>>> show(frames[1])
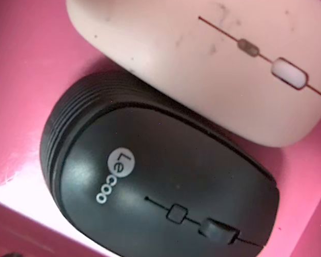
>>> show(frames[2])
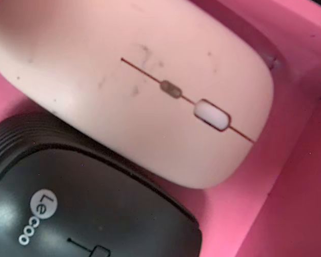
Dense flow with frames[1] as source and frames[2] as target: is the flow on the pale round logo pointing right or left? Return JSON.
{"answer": "left"}
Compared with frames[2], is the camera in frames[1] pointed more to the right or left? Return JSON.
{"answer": "left"}
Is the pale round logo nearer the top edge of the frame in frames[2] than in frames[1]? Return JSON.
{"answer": "no"}
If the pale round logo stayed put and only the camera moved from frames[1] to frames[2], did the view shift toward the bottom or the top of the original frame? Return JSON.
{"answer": "the top"}
